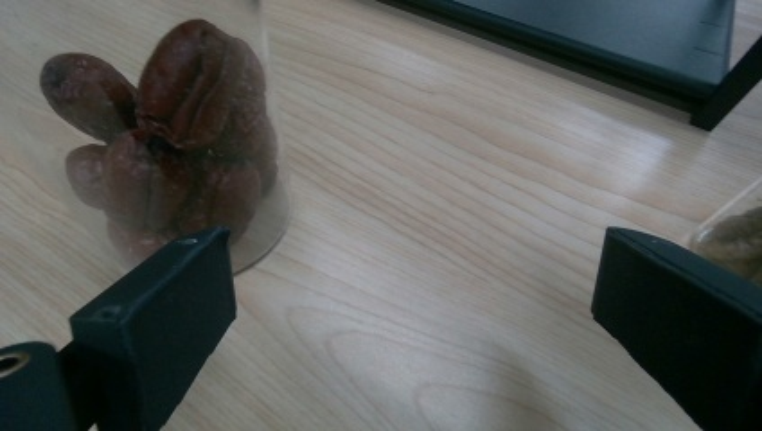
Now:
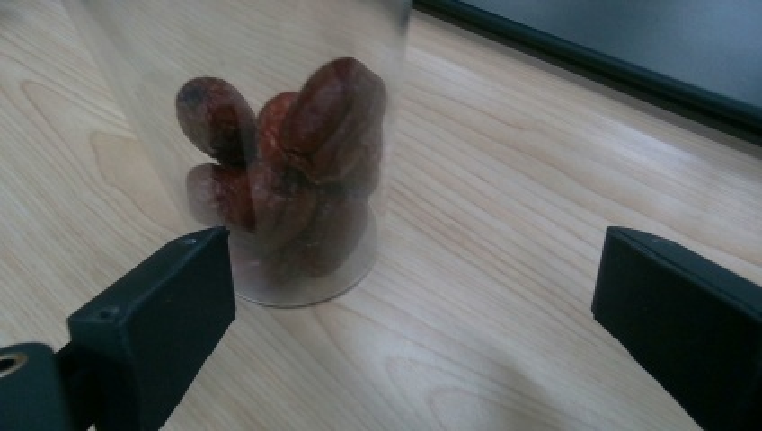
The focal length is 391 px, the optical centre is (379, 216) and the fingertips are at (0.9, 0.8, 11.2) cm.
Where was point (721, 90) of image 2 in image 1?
[632, 53]
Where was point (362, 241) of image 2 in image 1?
[262, 201]
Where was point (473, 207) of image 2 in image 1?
[381, 167]
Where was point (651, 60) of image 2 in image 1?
[562, 26]
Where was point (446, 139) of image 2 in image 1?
[358, 106]
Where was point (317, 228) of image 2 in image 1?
[204, 196]
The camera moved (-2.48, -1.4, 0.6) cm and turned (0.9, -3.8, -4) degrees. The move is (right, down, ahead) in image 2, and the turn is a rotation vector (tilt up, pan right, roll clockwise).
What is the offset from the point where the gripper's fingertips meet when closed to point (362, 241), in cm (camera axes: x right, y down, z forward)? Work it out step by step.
Match in image 1: (262, 201)
Lens distortion: small
Without the rotation = (262, 201) rotated by (-0.9, 3.8, 4) degrees = (291, 200)
Shift in x = 291 - 362 = -71 px
Pixels from centre = 291 - 379 = -88 px
Depth = (focal length * move right - pixels from centre * move ahead) / shift = (391 * (-2.48) - (-88) * 0.6) / (-71) = (-969.68 - (-52.8)) / (-71) = -916.88 / (-71) = 12.9 cm
Right of the camera = (x - centre x) * depth / focal length = (362 - 379) * 12.9 / 391 = -0.6 cm
Down from the camera = (y - centre y) * depth / focal length = (241 - 216) * 12.9 / 391 = 0.8 cm
From the fingertips = (right, down, depth) - fingertips = (-0.6, 0.8, 12.9) - (0.9, 0.8, 11.2) = (-1.5, 0.0, 1.7) cm
Between the fingers? no
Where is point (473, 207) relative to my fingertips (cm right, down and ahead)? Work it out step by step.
Match in image 1: (381, 167)
Lens distortion: small
Without the rotation = (381, 167) rotated by (-0.9, 3.8, 4) degrees = (410, 174)
Shift in x = 410 - 473 = -63 px
Pixels from centre = 410 - 379 = 31 px
Depth = (focal length * move right - pixels from centre * move ahead) / shift = (391 * (-2.48) - 31 * 0.6) / (-63) = (-969.68 - 18.6) / (-63) = -988.28 / (-63) = 15.7 cm
Right of the camera = (x - centre x) * depth / focal length = (473 - 379) * 15.7 / 391 = 3.8 cm
Down from the camera = (y - centre y) * depth / focal length = (207 - 216) * 15.7 / 391 = -0.4 cm
From the fingertips = (right, down, depth) - fingertips = (3.8, -0.4, 15.7) - (0.9, 0.8, 11.2) = (2.9, -1.2, 4.5) cm
Between the fingers? no
